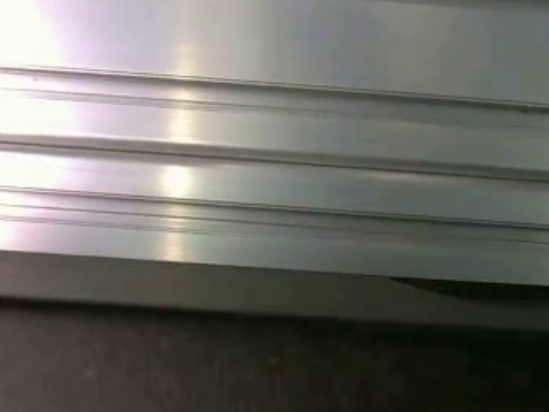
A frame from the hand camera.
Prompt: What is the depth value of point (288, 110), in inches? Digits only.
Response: 8.9

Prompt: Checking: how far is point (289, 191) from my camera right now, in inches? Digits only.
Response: 9.5

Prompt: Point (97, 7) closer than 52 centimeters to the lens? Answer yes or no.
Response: Yes.

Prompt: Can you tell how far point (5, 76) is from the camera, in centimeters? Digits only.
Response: 23.8

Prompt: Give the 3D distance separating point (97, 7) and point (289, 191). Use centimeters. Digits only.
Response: 9.1

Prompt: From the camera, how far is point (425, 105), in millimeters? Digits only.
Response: 218

